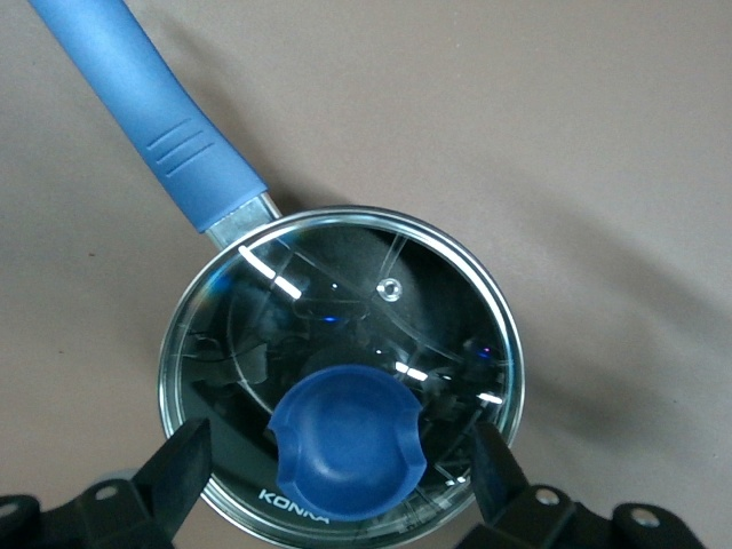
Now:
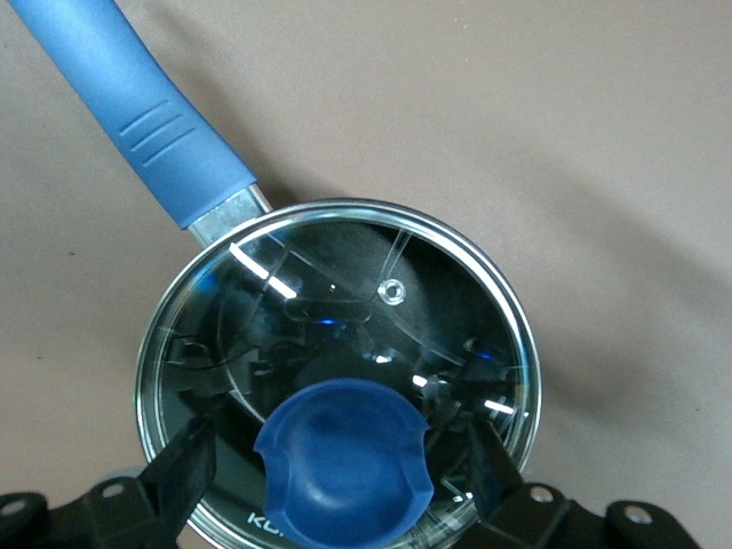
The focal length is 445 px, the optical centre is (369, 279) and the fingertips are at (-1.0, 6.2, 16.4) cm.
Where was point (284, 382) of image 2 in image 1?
[293, 369]
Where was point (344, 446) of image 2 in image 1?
[347, 426]
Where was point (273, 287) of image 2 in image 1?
[280, 286]
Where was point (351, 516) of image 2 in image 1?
[354, 488]
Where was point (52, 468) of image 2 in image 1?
[69, 457]
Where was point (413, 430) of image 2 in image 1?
[408, 410]
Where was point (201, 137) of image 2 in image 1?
[219, 151]
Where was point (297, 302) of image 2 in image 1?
[303, 302]
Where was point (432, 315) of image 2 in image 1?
[427, 312]
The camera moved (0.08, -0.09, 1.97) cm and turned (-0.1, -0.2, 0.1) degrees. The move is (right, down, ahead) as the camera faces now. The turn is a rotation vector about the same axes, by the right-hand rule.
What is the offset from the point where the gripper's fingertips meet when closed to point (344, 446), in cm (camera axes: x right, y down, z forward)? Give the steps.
Match in image 1: (347, 426)
Lens distortion: small
With the camera's turn undone = (347, 426) rotated by (0.1, 0.2, -0.1) degrees = (349, 425)
Parallax in y = 425 - 446 = -21 px
Pixels from centre = 425 - 279 = 146 px
Depth = (focal length * move down - pixels from centre * move ahead) / parallax = (445 * (-0.09) - 146 * 1.97) / (-21) = (-40.05 - 287.62) / (-21) = -327.67 / (-21) = 15.6 cm
Right of the camera = (x - centre x) * depth / focal length = (344 - 369) * 15.6 / 445 = -0.9 cm
Down from the camera = (y - centre y) * depth / focal length = (446 - 279) * 15.6 / 445 = 5.9 cm
From the fingertips = (right, down, depth) - fingertips = (-0.9, 5.9, 15.6) - (-1.0, 6.2, 16.4) = (0.1, -0.3, -0.8) cm
Is that point where the fingertips would close? yes
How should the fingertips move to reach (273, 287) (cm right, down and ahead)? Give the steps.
Match in image 1: (280, 286)
Lens distortion: small
With the camera's turn undone = (280, 286) rotated by (0.1, 0.2, -0.1) degrees = (282, 285)
Parallax in x = 282 - 273 = 9 px, too small to triangulate
Estimated depth ~ 19.0 cm
Right of the camera = (x - centre x) * depth / focal length = (273 - 369) * 19.0 / 445 = -4.1 cm
Down from the camera = (y - centre y) * depth / focal length = (287 - 279) * 19.0 / 445 = 0.3 cm
From the fingertips = (right, down, depth) - fingertips = (-4.1, 0.3, 19.0) - (-1.0, 6.2, 16.4) = (-3.1, -5.9, 2.6) cm
Is that point where the fingertips would close? no
